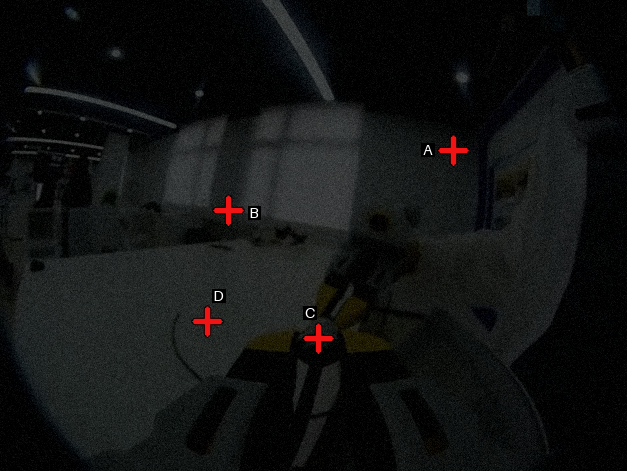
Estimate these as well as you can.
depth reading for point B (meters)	2.97
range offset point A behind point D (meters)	1.62
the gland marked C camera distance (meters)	0.09
